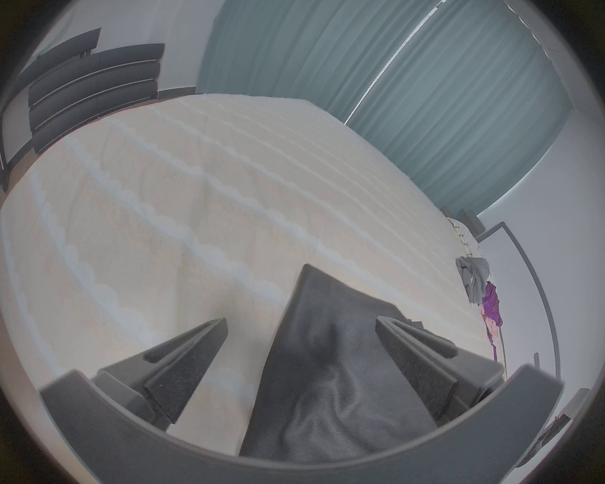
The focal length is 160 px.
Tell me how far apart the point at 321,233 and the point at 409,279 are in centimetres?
19.3

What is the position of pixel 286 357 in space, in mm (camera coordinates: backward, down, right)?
(-102, 82, -11)

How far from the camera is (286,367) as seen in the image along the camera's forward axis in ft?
0.322

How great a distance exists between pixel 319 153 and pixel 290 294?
1.103 ft

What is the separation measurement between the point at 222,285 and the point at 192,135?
23.1cm

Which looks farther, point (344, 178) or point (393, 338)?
point (344, 178)

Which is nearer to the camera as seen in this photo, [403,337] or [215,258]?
[403,337]

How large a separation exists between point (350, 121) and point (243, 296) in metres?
1.507

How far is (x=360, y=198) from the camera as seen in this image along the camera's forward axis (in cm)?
32.2

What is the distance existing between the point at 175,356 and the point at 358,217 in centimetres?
28.8

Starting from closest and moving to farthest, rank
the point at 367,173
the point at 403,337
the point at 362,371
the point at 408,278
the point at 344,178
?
1. the point at 403,337
2. the point at 362,371
3. the point at 408,278
4. the point at 344,178
5. the point at 367,173

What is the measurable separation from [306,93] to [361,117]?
0.490 metres

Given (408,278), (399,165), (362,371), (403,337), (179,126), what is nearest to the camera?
(403,337)

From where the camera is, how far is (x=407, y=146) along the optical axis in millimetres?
1111

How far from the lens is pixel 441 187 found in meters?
1.230

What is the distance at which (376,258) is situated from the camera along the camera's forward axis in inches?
9.37

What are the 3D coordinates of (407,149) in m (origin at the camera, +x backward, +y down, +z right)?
(-1.127, -0.793, 0.899)

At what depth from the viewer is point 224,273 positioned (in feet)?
0.398

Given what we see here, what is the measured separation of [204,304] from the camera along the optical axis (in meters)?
0.102

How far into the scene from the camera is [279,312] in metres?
0.127

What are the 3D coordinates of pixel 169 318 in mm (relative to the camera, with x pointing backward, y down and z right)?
(-85, 51, -89)

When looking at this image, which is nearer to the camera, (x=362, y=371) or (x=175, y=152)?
(x=362, y=371)

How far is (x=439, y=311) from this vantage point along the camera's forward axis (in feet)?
0.864
